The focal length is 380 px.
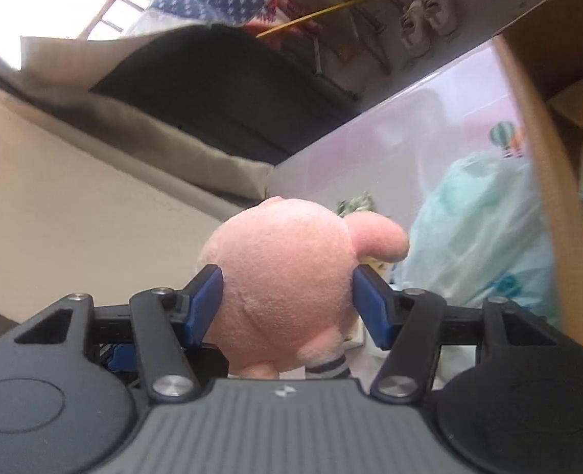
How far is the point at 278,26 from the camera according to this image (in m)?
1.304

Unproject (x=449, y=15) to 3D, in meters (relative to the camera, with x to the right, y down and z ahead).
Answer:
(0.528, -0.709, 1.017)

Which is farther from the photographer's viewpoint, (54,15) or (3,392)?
(54,15)

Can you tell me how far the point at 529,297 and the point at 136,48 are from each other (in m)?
0.631

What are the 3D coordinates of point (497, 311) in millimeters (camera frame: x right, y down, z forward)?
(49, 19, 81)

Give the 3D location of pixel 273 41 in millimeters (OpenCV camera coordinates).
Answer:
(-75, -812, 1443)

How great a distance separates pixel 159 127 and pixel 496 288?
571 mm

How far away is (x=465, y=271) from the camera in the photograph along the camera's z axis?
0.239 m

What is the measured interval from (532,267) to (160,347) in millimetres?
228

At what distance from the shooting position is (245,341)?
5.19 inches

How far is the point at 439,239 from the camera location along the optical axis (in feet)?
0.848

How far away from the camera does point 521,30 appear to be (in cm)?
24.2

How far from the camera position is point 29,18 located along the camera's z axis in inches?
44.53

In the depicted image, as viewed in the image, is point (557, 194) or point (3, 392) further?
point (557, 194)

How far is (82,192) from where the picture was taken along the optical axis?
52.4cm

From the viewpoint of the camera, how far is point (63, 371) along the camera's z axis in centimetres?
5.7

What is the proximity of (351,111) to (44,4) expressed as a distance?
1.409 m

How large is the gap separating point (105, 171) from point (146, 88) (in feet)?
0.702

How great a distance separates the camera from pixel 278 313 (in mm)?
128

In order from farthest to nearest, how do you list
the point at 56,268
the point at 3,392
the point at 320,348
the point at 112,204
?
the point at 112,204
the point at 56,268
the point at 320,348
the point at 3,392

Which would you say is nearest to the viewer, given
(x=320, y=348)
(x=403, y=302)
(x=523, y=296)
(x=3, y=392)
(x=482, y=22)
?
(x=3, y=392)

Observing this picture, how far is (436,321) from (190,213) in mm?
596

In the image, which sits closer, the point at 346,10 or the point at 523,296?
the point at 523,296
